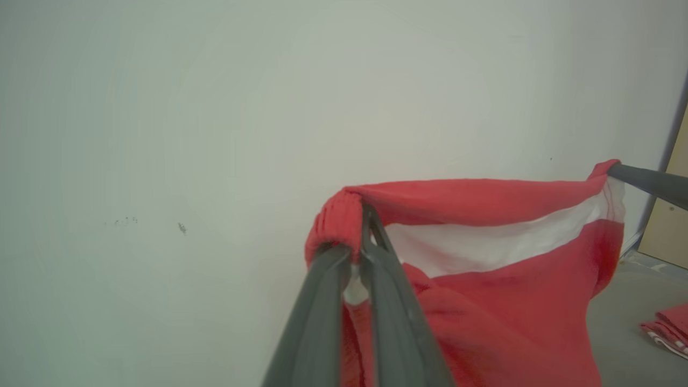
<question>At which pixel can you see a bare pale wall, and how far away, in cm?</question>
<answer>column 161, row 133, 19.8 cm</answer>
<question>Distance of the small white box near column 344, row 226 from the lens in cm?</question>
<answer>I can't see the small white box here.</answer>
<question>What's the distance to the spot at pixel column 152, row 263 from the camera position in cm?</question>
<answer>21.2 cm from the camera.</answer>
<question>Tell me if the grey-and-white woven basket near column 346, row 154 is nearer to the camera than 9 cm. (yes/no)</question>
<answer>No grey-and-white woven basket in view, so I can't say.</answer>
